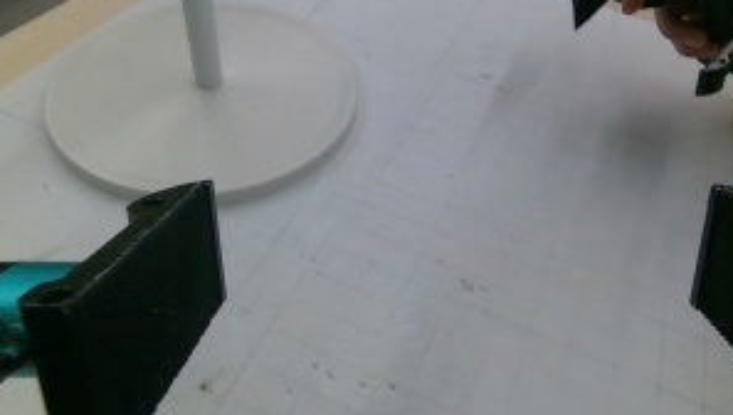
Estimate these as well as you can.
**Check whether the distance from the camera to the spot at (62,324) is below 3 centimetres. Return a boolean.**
False

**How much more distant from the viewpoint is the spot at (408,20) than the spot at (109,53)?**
Roughly 8.5 centimetres.

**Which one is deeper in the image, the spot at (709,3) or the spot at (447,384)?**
The spot at (709,3).

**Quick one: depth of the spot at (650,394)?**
Roughly 27.1 centimetres.

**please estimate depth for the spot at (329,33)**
Roughly 45.6 centimetres.

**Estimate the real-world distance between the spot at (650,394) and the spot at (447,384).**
Roughly 10.7 centimetres.

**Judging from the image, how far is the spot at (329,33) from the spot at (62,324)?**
Roughly 42.5 centimetres.

